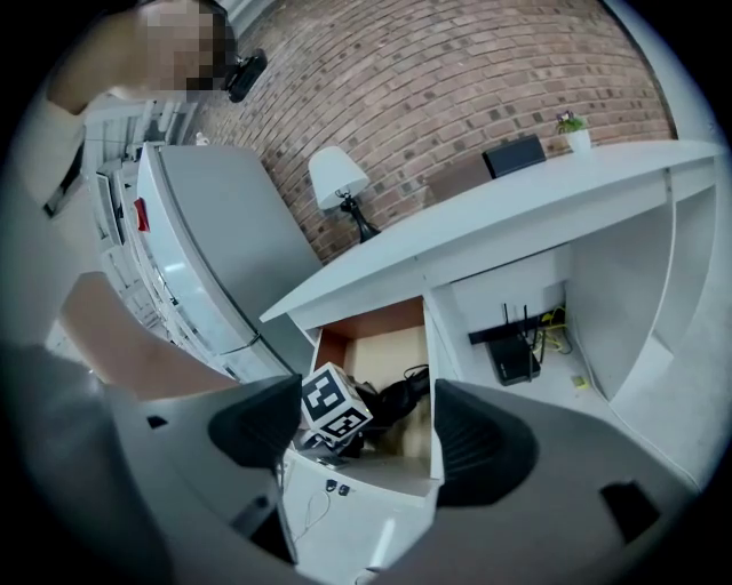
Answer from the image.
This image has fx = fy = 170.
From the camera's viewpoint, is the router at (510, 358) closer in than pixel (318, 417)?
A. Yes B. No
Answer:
B.
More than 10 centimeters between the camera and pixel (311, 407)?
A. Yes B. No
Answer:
A.
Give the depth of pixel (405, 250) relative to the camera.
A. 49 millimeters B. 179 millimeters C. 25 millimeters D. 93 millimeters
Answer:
B.
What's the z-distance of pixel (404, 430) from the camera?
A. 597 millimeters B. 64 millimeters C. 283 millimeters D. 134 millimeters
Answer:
C.
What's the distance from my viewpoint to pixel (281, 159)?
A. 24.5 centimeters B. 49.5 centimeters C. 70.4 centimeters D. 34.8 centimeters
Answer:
C.
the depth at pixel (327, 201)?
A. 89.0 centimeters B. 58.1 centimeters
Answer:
B.
